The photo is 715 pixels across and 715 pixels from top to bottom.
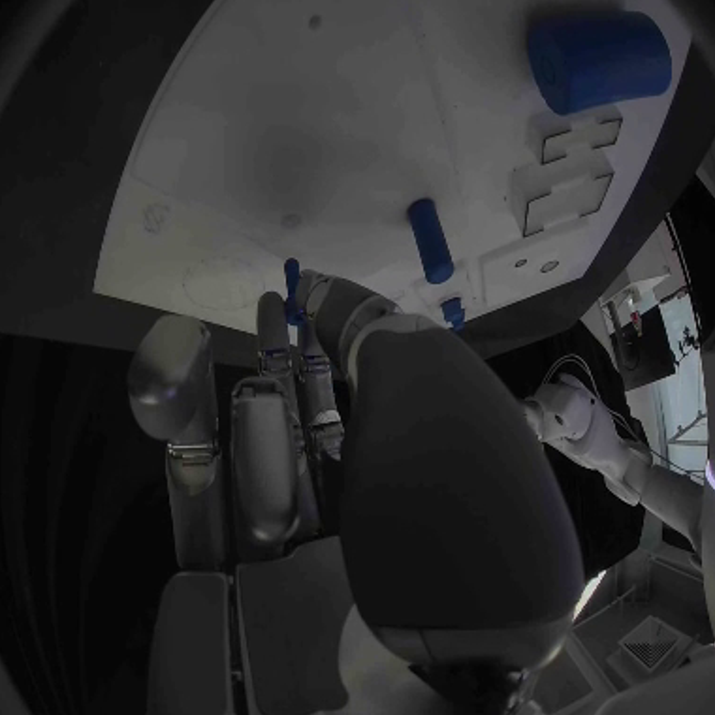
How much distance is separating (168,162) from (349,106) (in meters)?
0.07

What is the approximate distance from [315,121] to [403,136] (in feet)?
0.12

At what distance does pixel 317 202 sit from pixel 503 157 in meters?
0.11

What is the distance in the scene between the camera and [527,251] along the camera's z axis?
0.20 metres

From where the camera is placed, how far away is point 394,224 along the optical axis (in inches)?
5.64

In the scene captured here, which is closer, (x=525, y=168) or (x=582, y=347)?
(x=525, y=168)

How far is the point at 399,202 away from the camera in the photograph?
128 mm

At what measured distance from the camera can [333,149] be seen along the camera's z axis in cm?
9.4

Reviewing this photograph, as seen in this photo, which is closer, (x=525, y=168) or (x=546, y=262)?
(x=525, y=168)

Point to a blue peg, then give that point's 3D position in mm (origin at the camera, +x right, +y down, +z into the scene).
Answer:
[429,239], at (37, -50, 124)

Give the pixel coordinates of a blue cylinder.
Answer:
(597, 59)

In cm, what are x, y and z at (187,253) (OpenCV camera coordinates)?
(-10.5, -5.4, 13.2)

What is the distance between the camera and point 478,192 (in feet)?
0.47

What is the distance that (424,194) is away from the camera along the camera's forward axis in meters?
0.12

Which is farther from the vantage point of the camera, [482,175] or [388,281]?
[388,281]

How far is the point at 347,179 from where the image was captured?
0.11 meters

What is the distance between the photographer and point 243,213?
0.11 m

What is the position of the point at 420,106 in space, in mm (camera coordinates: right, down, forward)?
(25, -82, 82)

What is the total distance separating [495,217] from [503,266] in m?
0.07
